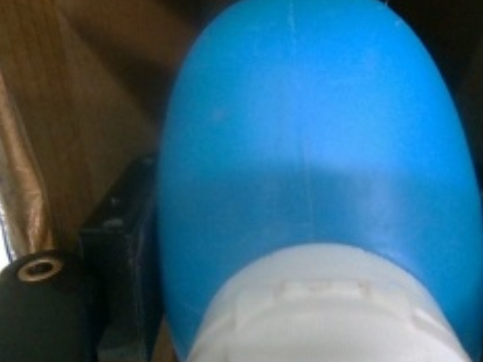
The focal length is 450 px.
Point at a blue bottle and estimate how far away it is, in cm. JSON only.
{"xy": [315, 154], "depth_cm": 7.0}
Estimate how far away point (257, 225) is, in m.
0.07
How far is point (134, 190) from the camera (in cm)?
8.2
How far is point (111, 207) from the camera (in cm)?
7.6
